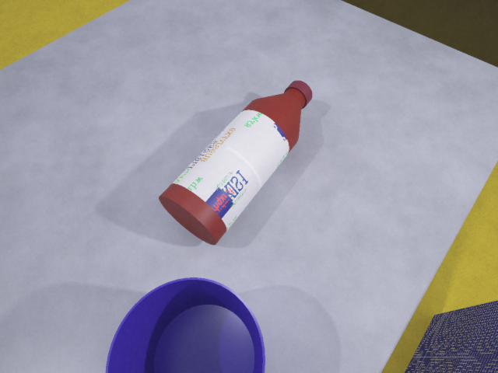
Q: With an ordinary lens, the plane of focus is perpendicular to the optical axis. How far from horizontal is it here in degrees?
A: 30 degrees.
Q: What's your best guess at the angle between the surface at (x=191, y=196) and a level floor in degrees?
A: 5 degrees.
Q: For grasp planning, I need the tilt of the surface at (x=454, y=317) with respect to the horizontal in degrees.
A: 90 degrees.
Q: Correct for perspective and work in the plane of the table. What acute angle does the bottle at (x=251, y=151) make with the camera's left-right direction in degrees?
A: 55 degrees.
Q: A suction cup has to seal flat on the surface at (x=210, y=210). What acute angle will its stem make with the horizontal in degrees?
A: 52 degrees.
